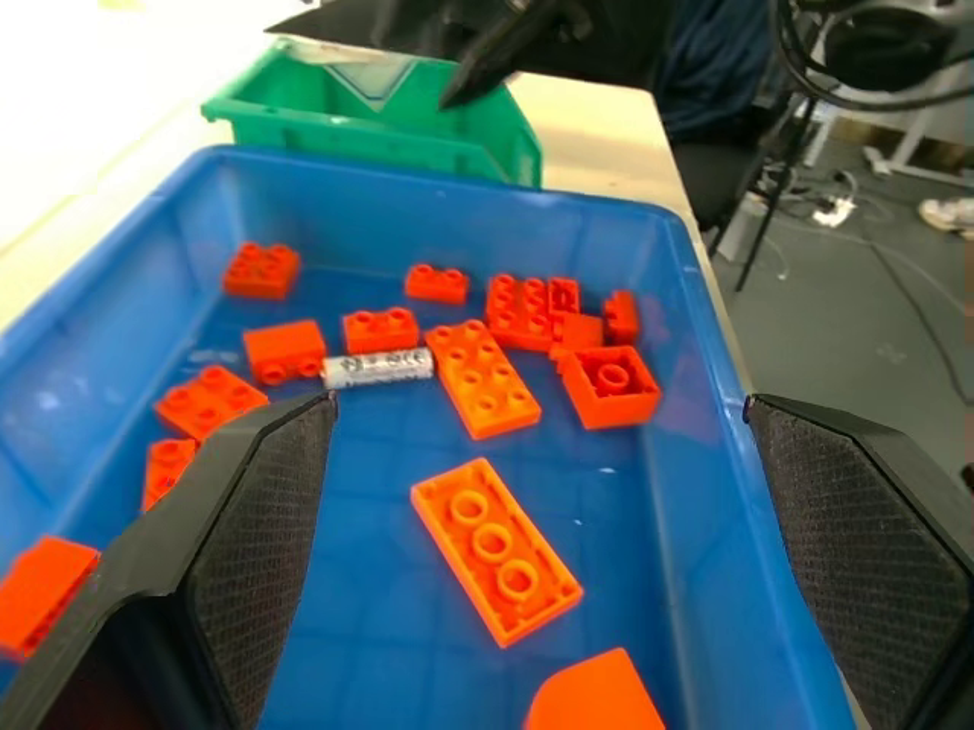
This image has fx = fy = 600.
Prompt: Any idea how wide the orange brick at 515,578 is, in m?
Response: The orange brick at 515,578: about 0.030 m.

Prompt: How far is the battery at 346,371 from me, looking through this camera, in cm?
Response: Its depth is about 24.1 cm.

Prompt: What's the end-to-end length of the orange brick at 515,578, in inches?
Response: Looks like 2.3 in.

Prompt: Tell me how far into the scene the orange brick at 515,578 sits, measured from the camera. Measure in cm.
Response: Approximately 19.1 cm.

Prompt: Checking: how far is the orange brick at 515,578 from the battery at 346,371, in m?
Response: Just about 0.106 m.

